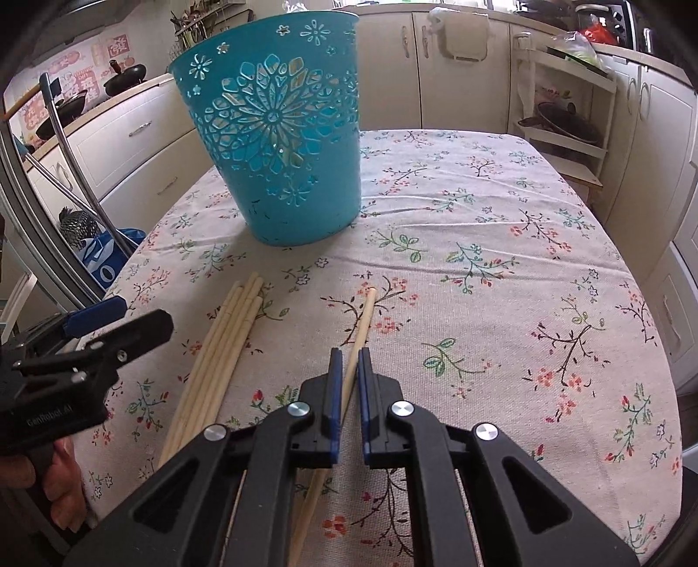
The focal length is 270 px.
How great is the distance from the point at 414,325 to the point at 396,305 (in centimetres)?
1.7

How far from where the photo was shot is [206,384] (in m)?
0.129

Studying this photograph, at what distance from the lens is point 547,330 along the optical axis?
0.119 meters

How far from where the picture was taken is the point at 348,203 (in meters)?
0.192

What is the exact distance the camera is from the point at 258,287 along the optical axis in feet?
0.564

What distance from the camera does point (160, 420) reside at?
0.378ft

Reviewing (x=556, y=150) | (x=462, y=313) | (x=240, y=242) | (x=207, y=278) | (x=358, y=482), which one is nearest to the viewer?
(x=358, y=482)

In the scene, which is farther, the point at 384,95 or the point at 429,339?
the point at 384,95

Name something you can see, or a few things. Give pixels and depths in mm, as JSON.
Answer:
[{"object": "floral tablecloth", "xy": [501, 244], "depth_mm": 167}]

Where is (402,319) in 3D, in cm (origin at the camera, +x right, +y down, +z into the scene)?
(2.8, 1.5, 14.3)

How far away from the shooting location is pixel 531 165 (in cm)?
23.7

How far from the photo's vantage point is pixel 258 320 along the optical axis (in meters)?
0.156

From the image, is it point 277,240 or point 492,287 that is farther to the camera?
point 277,240

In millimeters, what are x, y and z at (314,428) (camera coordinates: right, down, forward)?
(-11, 42, 74)

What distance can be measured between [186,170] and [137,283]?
1.243m

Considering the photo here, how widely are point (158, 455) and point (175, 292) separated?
12.9 centimetres

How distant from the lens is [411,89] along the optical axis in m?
0.816

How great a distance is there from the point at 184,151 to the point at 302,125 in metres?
1.360
